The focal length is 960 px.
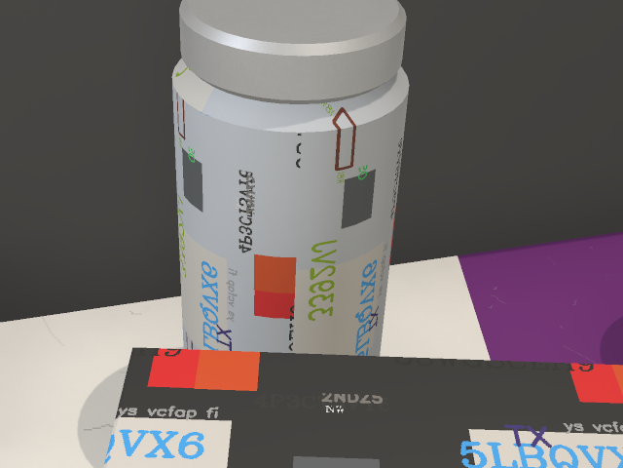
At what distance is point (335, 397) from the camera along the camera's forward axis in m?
0.21

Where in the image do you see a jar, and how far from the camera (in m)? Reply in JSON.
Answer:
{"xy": [287, 172], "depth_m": 0.229}

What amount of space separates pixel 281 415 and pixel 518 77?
0.19 meters

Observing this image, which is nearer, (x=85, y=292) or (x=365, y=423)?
(x=365, y=423)

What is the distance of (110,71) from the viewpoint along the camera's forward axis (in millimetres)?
298

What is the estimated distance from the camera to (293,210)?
0.23m

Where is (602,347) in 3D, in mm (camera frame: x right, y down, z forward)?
(104, 41, 342)

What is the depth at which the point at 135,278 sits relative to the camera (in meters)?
0.34

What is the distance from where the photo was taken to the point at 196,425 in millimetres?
197

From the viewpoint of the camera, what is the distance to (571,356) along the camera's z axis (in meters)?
0.34

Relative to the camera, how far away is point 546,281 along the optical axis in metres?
0.37

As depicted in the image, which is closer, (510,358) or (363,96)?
(363,96)

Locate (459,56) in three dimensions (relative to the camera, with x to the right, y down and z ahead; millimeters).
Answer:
(51, -62, 332)

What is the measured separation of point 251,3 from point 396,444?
11.1 centimetres

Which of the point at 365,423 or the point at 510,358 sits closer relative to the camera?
the point at 365,423

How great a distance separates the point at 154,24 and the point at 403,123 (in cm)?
9.3

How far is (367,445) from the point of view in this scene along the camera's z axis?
0.638 ft

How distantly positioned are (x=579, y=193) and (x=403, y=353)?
10.8 centimetres
